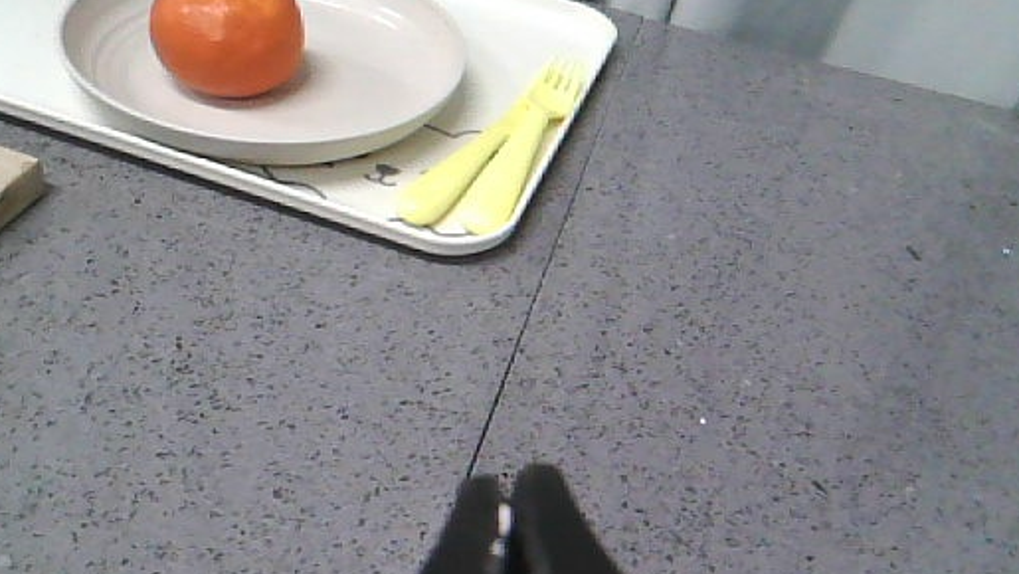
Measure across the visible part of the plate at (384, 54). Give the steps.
Real size ≈ 19.5 cm
Edges: (64, 56), (463, 56)
Size in pixels = 463 − 64 = 399 px
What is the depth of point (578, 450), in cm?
35.1
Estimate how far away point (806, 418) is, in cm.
38.4
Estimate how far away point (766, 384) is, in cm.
39.4
